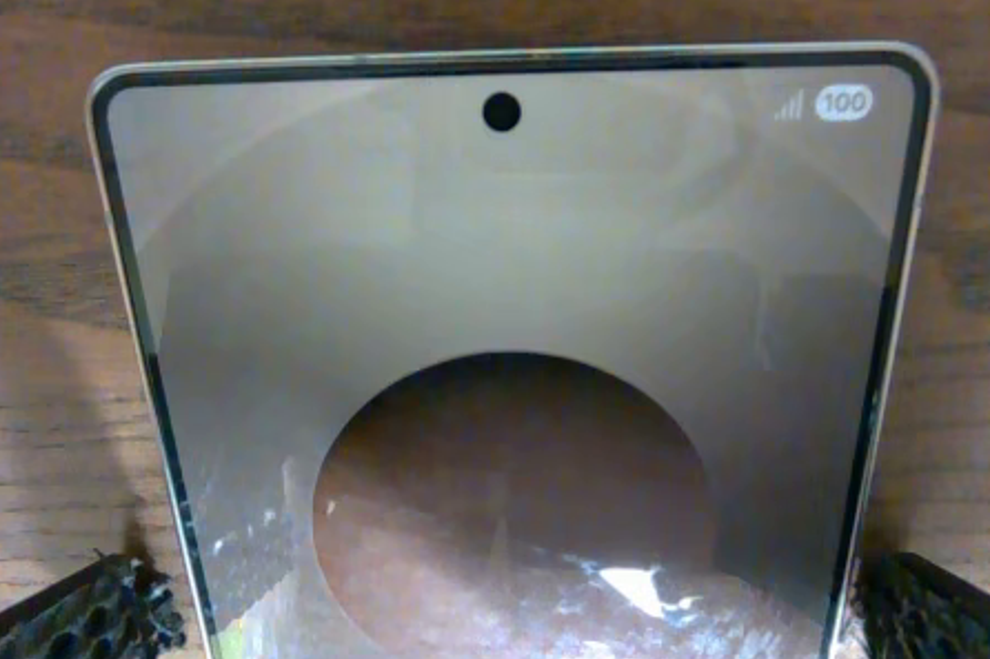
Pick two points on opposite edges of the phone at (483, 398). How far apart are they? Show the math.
Real size ~ 8.7 cm
Edges: (153, 405), (885, 390)
Size in the image = sqrt((885 - 153)**2 + (405 - 390)**2) = 732 px
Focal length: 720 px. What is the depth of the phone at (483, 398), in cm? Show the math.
Depth = focal length * real size / size in the image = 720 * 8.7 / 732 = 8.6 cm
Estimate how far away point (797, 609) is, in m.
0.096
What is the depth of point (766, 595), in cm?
9.5
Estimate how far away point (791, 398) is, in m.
0.085
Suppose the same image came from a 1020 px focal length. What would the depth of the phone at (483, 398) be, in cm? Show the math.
Depth = focal length * real size / size in the image = 1020 * 8.7 / 732 = 12.1 cm
